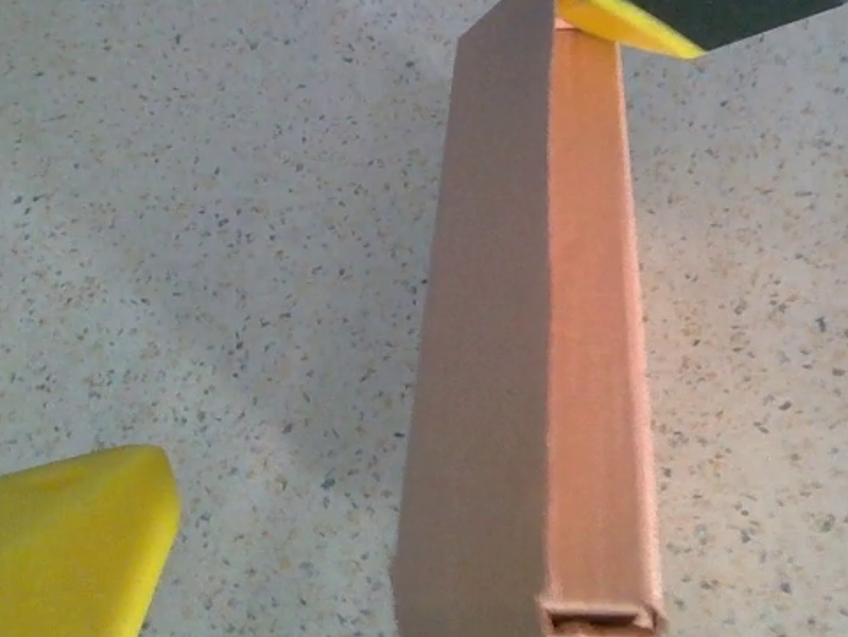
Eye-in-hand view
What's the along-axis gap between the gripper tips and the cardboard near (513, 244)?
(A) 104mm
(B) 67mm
(B)
